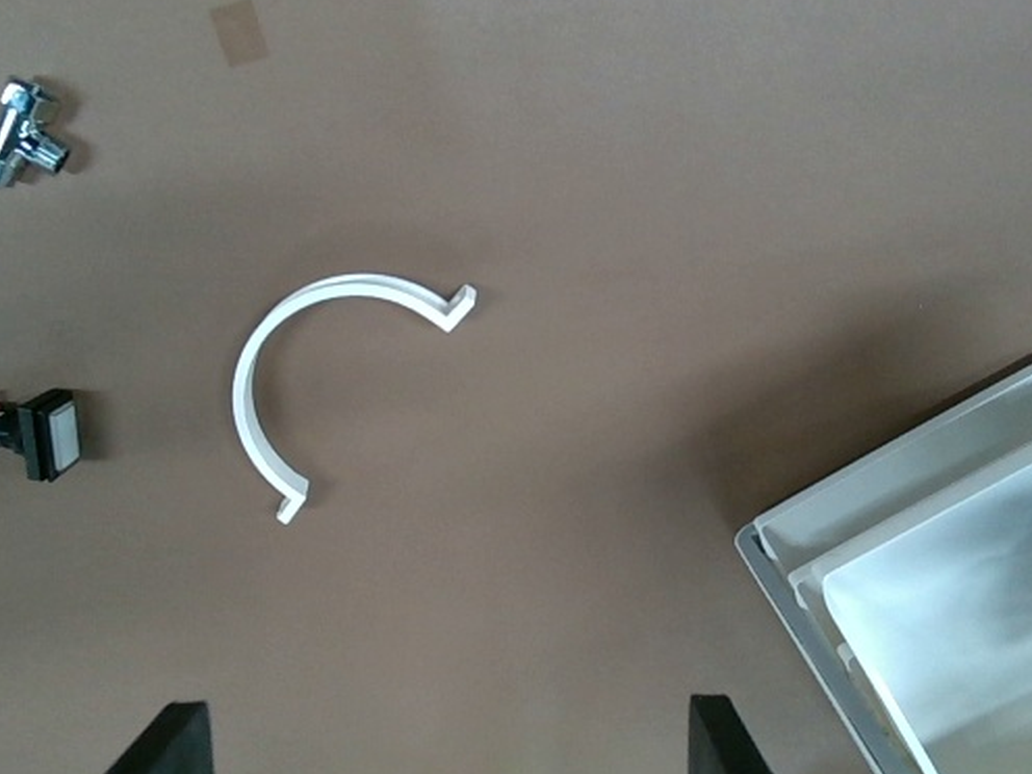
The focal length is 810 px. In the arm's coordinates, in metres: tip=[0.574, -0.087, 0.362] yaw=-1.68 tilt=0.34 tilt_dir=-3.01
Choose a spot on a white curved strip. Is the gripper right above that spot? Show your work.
White curved strip: pixel (252, 367)
Going straight down, the gripper lands at: (435, 269)
Offset right in the picture ≈ -0.118 m
Offset up in the picture ≈ -0.055 m
Picture right, in the arm's axes = (cos(yaw), sin(yaw)) = (cos(-1.68), sin(-1.68)) = (-0.109, -0.994)
Picture up, in the arm's axes = (-sin(yaw), cos(yaw)) = (0.994, -0.109)
Move = offset right × picture right + offset up × picture up = -0.118 × (-0.109, -0.994) + (-0.055) × (0.994, -0.109) = (-0.042, 0.123) m
New position = tip + move = (0.574, -0.087) + (-0.042, 0.123) = (0.532, 0.036) m
Distance to move = √((-0.042)² + 0.123²) = 0.130 m
Lined up (within 0.02 m)? 0.130 ≥ 0.02, so no
